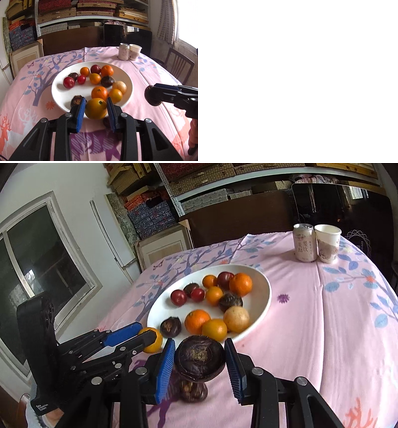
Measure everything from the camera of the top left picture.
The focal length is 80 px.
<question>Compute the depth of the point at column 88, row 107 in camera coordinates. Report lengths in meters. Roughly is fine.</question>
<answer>0.12 m</answer>
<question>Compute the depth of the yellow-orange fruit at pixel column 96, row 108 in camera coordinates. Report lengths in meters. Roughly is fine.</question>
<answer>0.11 m</answer>
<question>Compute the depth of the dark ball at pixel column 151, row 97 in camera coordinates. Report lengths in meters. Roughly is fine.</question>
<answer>0.11 m</answer>
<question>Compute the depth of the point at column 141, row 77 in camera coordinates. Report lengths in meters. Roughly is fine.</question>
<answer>0.32 m</answer>
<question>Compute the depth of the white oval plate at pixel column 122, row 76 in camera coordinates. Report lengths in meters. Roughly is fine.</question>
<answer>0.29 m</answer>
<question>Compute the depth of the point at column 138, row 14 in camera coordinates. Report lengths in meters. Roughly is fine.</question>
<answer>0.91 m</answer>
